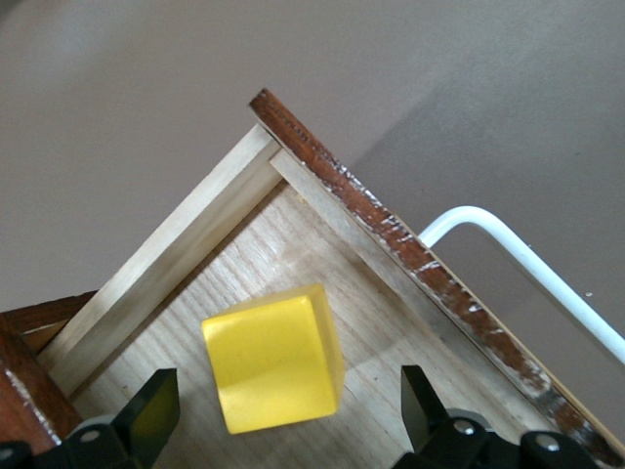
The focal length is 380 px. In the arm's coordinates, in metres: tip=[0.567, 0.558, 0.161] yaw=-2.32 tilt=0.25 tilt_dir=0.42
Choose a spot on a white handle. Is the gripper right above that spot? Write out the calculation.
White handle: pixel (527, 258)
Where the gripper would land: (290, 373)
Error right in the picture ≈ 0.099 m
Error up in the picture ≈ 0.049 m
Picture right, in the arm's axes = (cos(yaw), sin(yaw)) = (cos(-2.32), sin(-2.32)) = (-0.681, -0.732)
Picture up, in the arm's axes = (-sin(yaw), cos(yaw)) = (0.732, -0.681)
Move = error right × picture right + error up × picture up = 0.099 × (-0.681, -0.732) + 0.049 × (0.732, -0.681) = (-0.032, -0.106) m
Target = tip + move = (0.567, 0.558) + (-0.032, -0.106) = (0.535, 0.452) m
Length of the move = √((-0.032)² + (-0.106)²) = 0.111 m
Lined up (within 0.02 m)? 0.111 ≥ 0.02, so no
